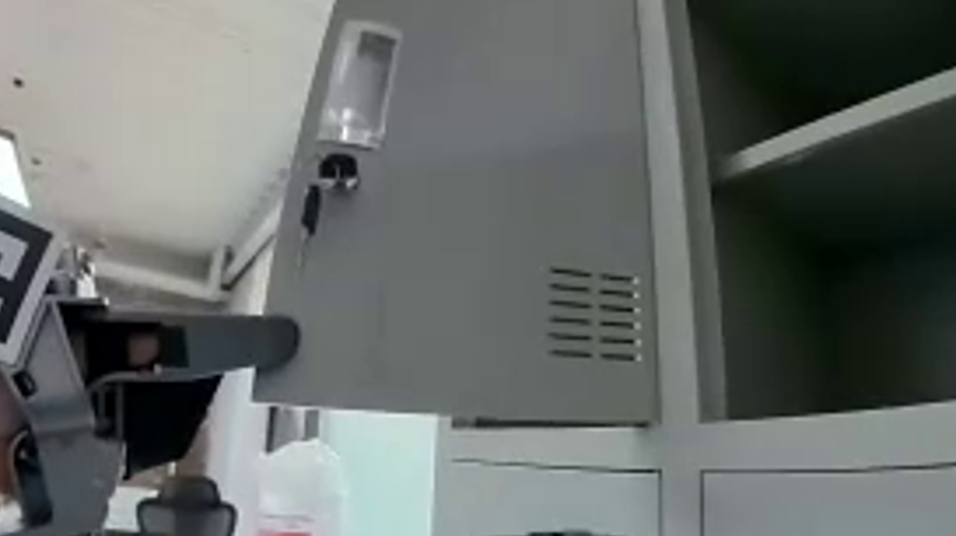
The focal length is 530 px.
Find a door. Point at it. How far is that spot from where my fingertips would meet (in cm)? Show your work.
Where the fingertips would meet: at (525, 523), depth ~ 10.7 cm
Door: at (488, 204), depth ~ 33.8 cm
Ahead = object depth - fingertip depth = 33.8 - 10.7 = 23.1 cm
Right of the fingertips ~ -3.8 cm
Down from the fingertips ~ -9.8 cm
Total distance = sqrt(ahead**2 + right**2 + down**2) = sqrt(23.1**2 + (-3.8)**2 + (-9.8)**2) = 25.4 cm
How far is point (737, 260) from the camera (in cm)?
39.5
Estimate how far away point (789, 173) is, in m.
0.395
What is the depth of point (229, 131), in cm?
251.4
